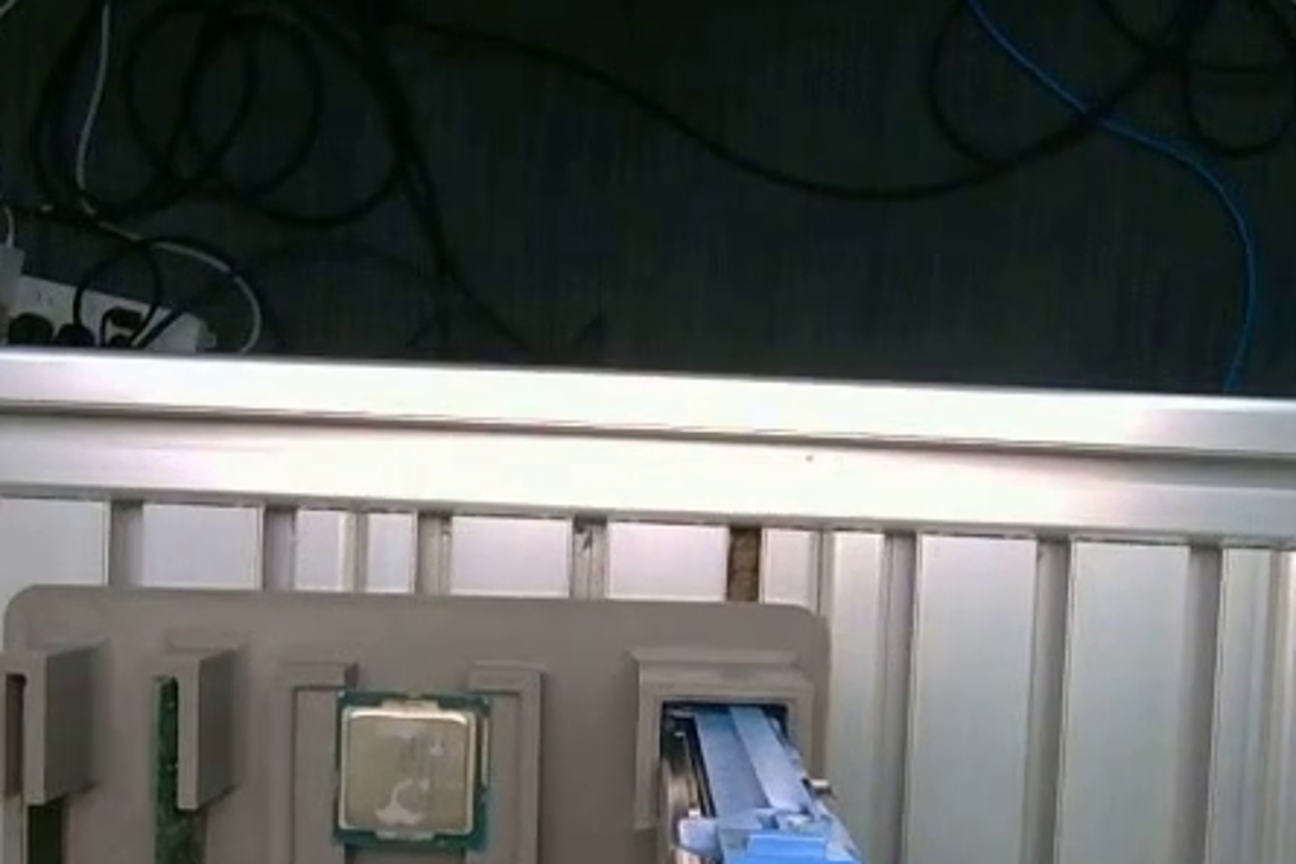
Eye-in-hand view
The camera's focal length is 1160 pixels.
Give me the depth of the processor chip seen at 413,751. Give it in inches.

Approximately 10.9 in

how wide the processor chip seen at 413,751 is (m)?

Approximately 0.035 m

